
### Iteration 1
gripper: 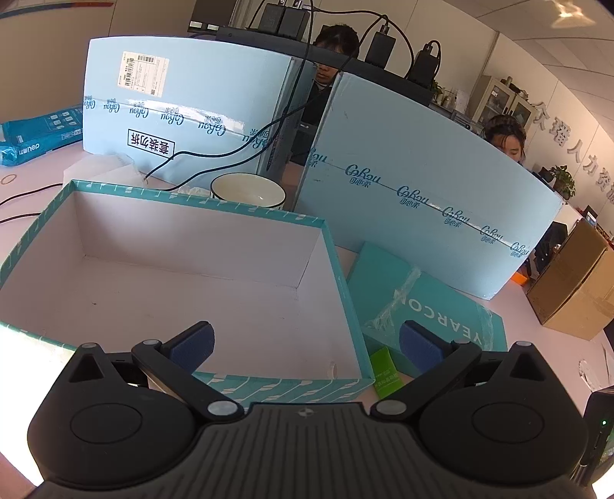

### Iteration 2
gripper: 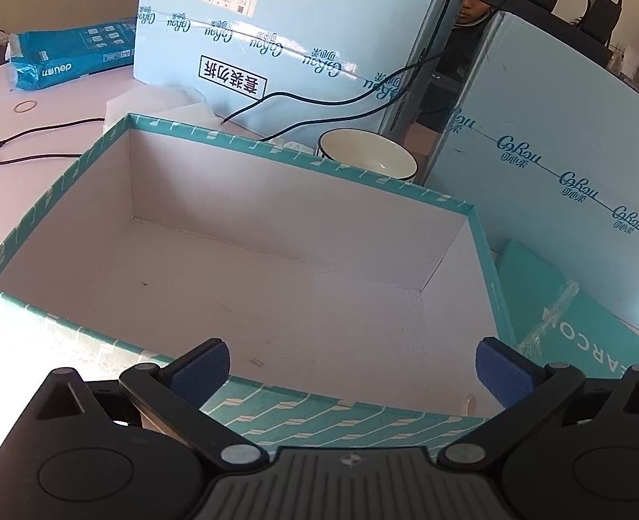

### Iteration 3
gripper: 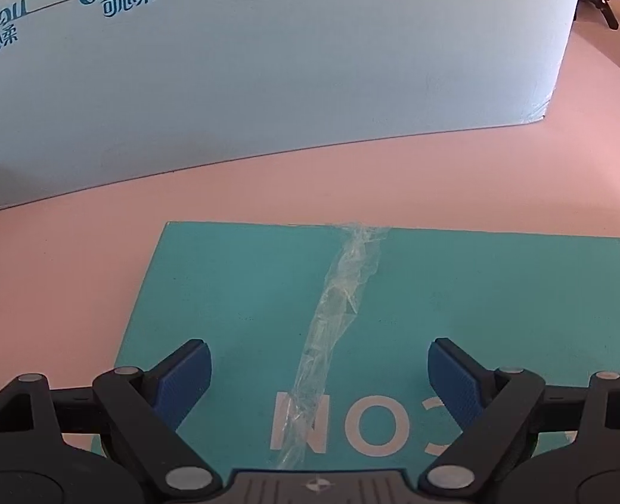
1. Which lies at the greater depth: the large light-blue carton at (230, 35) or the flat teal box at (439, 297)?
The large light-blue carton
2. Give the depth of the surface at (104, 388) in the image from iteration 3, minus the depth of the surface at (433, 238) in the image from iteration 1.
-361 mm
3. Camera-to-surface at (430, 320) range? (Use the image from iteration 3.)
~172 mm
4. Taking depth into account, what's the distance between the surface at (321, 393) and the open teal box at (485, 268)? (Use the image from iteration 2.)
~152 mm
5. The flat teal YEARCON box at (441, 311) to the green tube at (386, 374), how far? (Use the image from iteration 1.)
~161 mm
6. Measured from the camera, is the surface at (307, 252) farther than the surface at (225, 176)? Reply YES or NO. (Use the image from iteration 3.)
NO
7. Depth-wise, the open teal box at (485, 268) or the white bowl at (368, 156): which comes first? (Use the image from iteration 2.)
The open teal box
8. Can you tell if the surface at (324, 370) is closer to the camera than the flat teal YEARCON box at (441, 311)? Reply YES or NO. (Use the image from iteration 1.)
YES
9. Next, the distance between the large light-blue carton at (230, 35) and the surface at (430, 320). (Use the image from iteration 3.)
~182 mm
